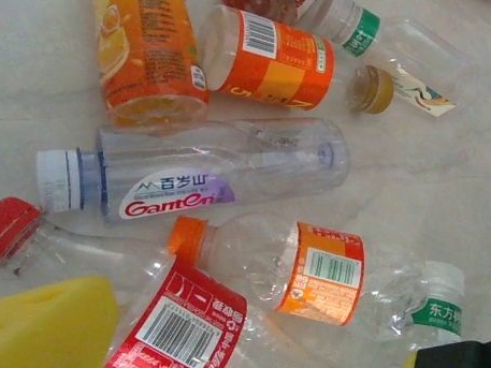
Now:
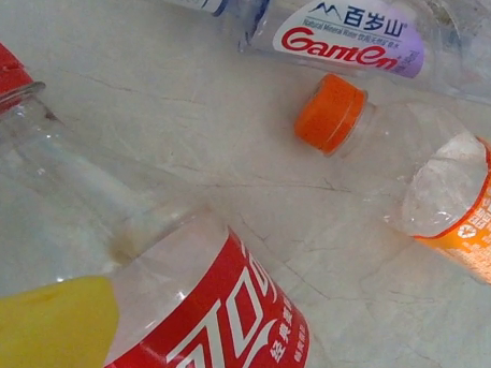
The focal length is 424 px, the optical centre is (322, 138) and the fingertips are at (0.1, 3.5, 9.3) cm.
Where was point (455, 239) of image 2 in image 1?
[292, 302]
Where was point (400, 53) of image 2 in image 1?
[212, 191]
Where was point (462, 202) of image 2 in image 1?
[284, 274]
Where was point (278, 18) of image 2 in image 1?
[117, 201]
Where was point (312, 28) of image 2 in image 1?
[142, 199]
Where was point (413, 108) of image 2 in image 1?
[242, 221]
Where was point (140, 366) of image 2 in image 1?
out of view
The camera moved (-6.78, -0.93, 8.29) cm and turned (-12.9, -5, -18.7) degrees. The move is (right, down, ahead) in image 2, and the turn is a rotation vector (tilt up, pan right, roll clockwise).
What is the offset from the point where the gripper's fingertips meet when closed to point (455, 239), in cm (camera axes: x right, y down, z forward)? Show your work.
Same point in image 1: (292, 302)
Lens distortion: small
With the camera's turn undone = (292, 302) rotated by (12.9, 5, 18.7) degrees = (296, 189)
Disparity in x = 296 - 455 = -159 px
Pixels from centre = 296 - 322 = -26 px
Depth = (focal length * move right - pixels from centre * move ahead) / disparity = (424 * (-6.78) - (-26) * 8.29) / (-159) = (-2874.72 - (-215.54)) / (-159) = -2659.18 / (-159) = 16.7 cm
Right of the camera = (x - centre x) * depth / focal length = (455 - 322) * 16.7 / 424 = 5.2 cm
Down from the camera = (y - centre y) * depth / focal length = (239 - 138) * 16.7 / 424 = 4.0 cm
Offset = (right, down, depth) - fingertips = (5.2, 4.0, 16.7) - (0.1, 3.5, 9.3) = (5.1, 0.5, 7.4) cm
If I closed now, would that point be between the fingertips? no
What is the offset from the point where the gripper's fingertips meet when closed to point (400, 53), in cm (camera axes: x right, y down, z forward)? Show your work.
Same point in image 1: (212, 191)
Lens distortion: small
With the camera's turn undone = (212, 191) rotated by (12.9, 5, 18.7) degrees = (254, 65)
Disparity in x = 254 - 400 = -146 px
Pixels from centre = 254 - 322 = -68 px
Depth = (focal length * move right - pixels from centre * move ahead) / disparity = (424 * (-6.78) - (-68) * 8.29) / (-146) = (-2874.72 - (-563.72)) / (-146) = -2311 / (-146) = 15.8 cm
Right of the camera = (x - centre x) * depth / focal length = (400 - 322) * 15.8 / 424 = 2.9 cm
Down from the camera = (y - centre y) * depth / focal length = (53 - 138) * 15.8 / 424 = -3.2 cm
Offset = (right, down, depth) - fingertips = (2.9, -3.2, 15.8) - (0.1, 3.5, 9.3) = (2.8, -6.7, 6.5) cm
If I closed now, would that point be between the fingertips? no
